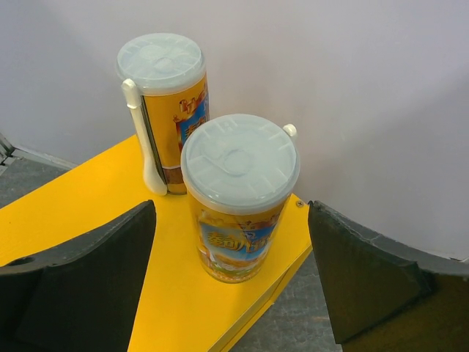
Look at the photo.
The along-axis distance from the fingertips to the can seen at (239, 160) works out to one inch.
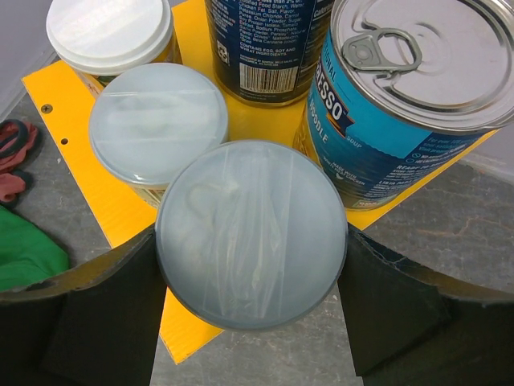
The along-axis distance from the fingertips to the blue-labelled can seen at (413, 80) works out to one inch.
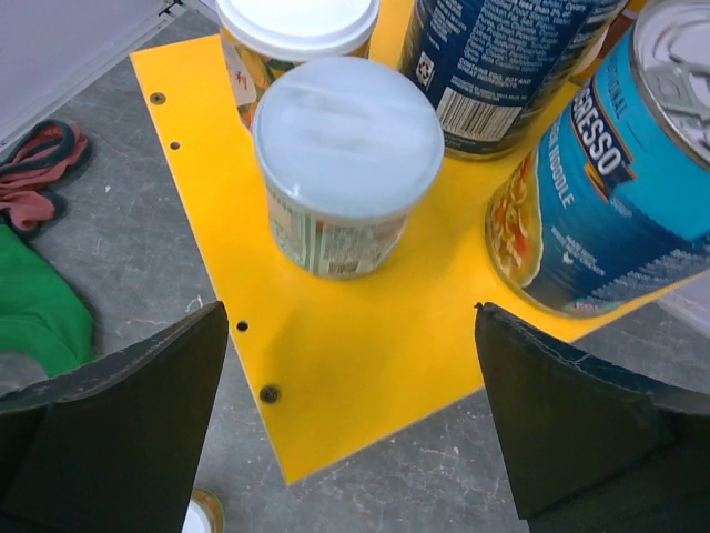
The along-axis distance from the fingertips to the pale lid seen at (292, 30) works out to three inches.
